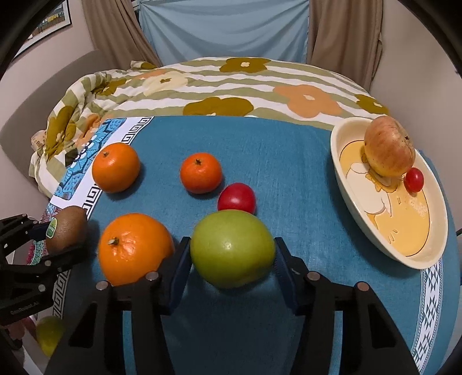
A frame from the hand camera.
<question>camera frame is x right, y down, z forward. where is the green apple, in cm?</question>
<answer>(0.1, 2.6, 8.8)</answer>
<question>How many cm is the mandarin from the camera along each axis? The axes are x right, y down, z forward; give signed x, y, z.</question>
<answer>(-2.5, -2.0, 14.5)</answer>
